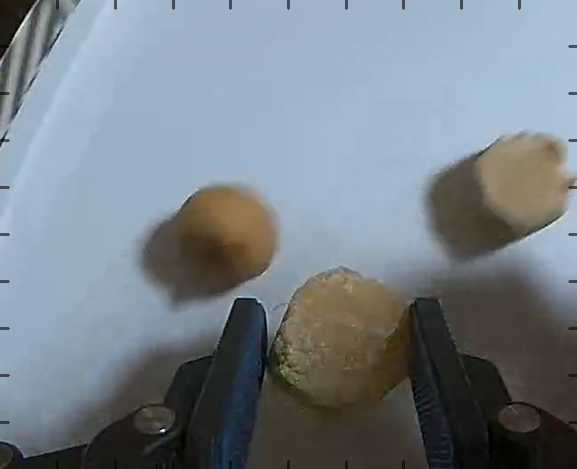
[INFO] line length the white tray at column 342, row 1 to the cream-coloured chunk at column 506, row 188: 0.09 meters
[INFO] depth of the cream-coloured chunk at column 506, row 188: 0.15 meters
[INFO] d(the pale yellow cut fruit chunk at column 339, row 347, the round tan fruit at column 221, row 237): 0.05 meters
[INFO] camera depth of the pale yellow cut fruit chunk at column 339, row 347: 0.11 meters
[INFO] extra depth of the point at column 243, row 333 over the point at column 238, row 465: 0.02 meters
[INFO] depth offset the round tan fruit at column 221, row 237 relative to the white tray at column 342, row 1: -0.04 meters
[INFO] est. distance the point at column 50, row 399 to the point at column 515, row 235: 0.15 meters
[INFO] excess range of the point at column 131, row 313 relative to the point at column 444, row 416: 0.08 meters
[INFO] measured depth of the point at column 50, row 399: 0.16 meters
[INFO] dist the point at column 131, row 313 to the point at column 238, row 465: 0.08 meters
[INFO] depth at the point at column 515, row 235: 0.16 meters
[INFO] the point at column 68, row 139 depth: 0.18 meters
